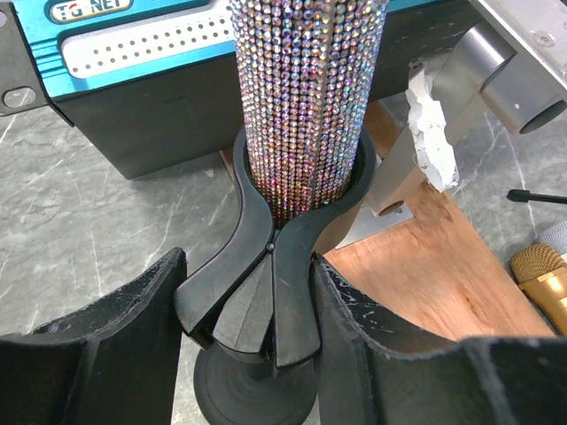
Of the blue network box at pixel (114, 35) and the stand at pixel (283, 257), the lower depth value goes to the stand.
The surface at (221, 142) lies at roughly 402 mm from the camera.
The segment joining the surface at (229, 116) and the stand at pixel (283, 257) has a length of 195 mm.
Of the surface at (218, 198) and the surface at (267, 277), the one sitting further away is the surface at (218, 198).
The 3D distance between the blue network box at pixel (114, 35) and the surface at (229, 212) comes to 279 mm.
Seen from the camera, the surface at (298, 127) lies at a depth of 106 mm.
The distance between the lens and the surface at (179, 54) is 163 mm.
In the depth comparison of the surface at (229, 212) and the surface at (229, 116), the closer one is the surface at (229, 116).
